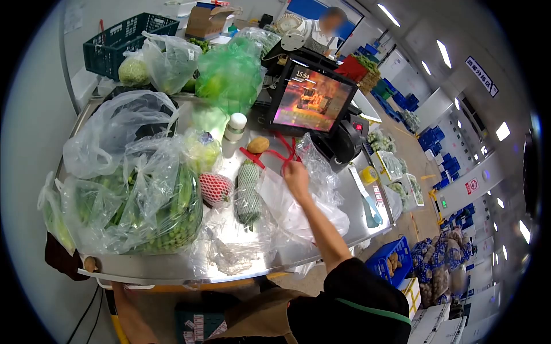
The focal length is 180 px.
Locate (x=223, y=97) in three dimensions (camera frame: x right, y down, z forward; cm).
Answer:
(-19.6, -33.5, 70.3)

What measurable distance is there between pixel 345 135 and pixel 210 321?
5.253 ft

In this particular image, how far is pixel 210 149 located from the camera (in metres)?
0.528

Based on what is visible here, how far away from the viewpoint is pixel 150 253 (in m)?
0.344

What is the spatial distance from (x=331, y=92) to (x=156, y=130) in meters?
0.743

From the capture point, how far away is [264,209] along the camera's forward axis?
22.57 inches

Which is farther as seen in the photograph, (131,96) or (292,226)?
(292,226)

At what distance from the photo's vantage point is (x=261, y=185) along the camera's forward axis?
0.586 metres

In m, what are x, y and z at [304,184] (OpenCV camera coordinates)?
(0.103, 0.031, 0.501)

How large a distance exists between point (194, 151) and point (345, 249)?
19.83 inches

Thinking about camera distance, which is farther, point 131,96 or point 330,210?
point 330,210

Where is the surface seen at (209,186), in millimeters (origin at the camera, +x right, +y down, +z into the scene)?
(-173, 37, 504)

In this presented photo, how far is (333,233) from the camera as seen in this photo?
402 millimetres

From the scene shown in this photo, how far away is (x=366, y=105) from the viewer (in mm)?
1615

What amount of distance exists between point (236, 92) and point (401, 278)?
241.1 cm

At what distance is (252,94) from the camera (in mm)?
759

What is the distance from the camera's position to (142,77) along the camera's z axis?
0.573 metres

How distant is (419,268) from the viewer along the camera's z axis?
150.5 centimetres

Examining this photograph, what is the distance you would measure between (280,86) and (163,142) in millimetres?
474

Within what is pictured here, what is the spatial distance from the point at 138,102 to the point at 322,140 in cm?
95.4
